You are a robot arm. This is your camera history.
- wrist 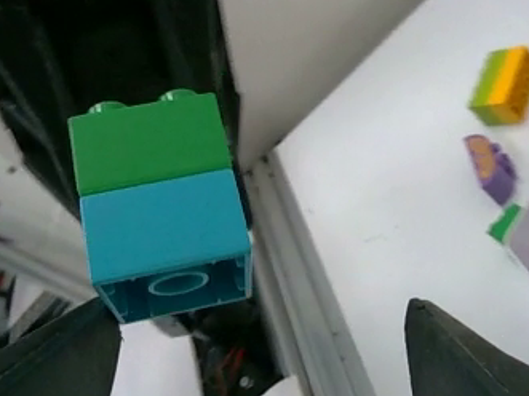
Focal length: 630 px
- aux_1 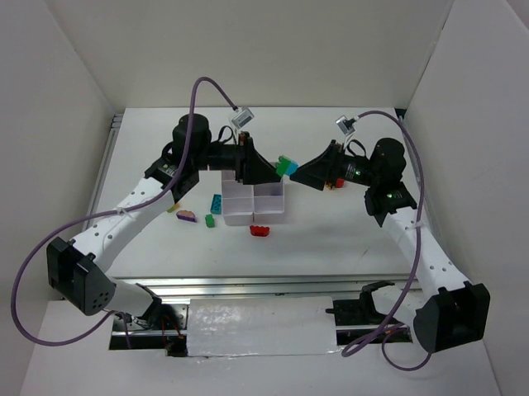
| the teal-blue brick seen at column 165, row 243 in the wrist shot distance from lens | 12.2 centimetres |
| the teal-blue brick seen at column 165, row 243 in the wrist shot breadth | 3.1 centimetres |
